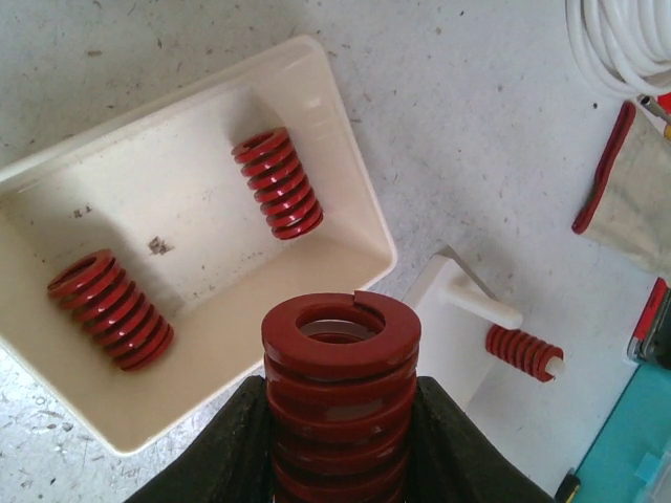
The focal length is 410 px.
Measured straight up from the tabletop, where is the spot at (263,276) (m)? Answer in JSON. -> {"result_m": 0.015}
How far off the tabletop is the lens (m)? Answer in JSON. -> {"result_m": 0.223}
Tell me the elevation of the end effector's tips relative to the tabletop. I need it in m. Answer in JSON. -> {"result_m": 0.152}
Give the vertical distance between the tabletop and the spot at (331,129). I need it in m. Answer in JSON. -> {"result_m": 0.062}
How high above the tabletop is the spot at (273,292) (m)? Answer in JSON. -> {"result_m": 0.034}
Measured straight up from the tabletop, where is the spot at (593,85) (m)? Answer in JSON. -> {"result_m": 0.000}
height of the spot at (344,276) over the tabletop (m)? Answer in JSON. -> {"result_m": 0.058}
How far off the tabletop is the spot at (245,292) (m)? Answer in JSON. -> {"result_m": 0.018}
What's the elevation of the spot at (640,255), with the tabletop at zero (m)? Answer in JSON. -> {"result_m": 0.028}
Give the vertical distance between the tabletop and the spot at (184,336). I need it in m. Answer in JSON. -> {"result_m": 0.022}
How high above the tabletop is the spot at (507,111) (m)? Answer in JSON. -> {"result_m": 0.000}
